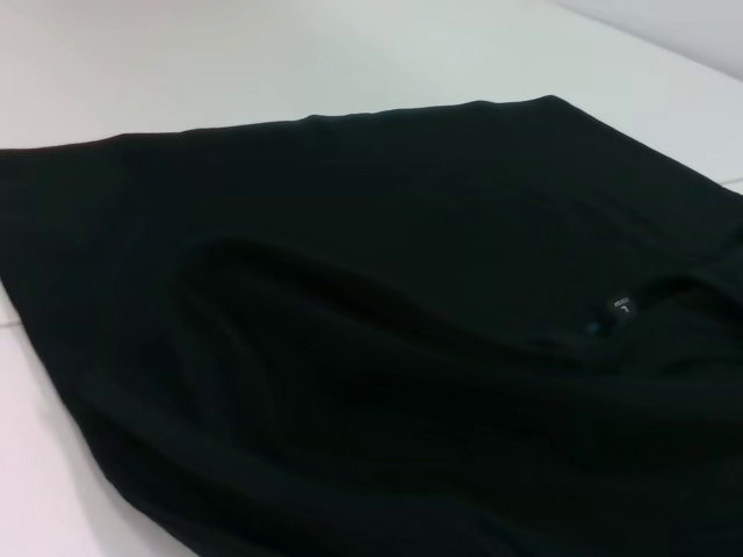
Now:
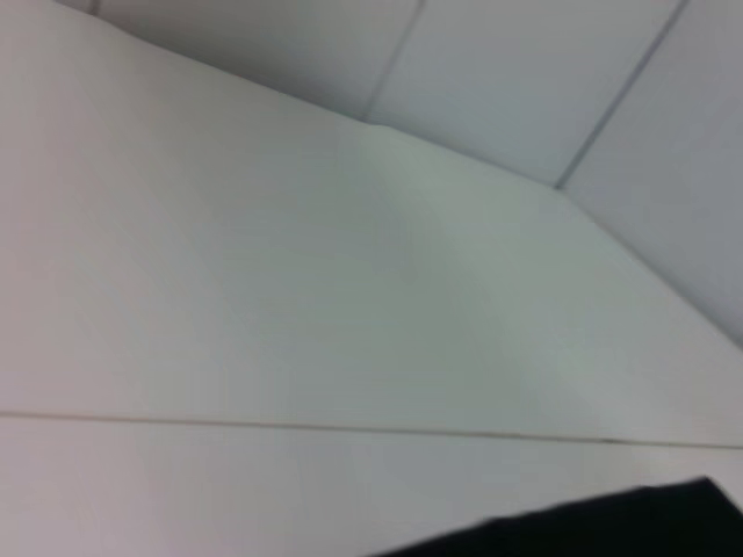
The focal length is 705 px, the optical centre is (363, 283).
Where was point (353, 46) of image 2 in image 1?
out of view
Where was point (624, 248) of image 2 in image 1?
[612, 30]
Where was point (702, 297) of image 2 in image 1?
[707, 49]
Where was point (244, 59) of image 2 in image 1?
out of view
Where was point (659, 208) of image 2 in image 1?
out of view
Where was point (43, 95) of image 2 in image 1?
out of view
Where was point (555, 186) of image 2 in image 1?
out of view
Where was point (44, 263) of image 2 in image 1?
out of view
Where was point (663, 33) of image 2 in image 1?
out of view
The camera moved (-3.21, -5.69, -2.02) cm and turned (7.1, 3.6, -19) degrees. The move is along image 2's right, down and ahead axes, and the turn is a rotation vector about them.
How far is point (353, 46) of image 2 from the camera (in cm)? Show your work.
In image 1: out of view, so can't triangulate
Estimated depth ≈ 92.7 cm
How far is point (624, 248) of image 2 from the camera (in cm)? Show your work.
In image 1: (612, 30)
Lens distortion: small
Without the rotation = (612, 30) rotated by (-7.1, -3.6, 19) degrees = (609, 210)
Parallax in y = 210 − 248 = -38 px
Pixels from centre = 210 − 283 = -73 px
Depth = (focal length × move down − pixels from centre × move ahead) ÷ parallax = (705 × (-5.69) − (-73) × (-2.02)) ÷ (-38) = (-4011.45 − 147.46) ÷ (-38) = -4158.91 ÷ (-38) = 109.4 cm
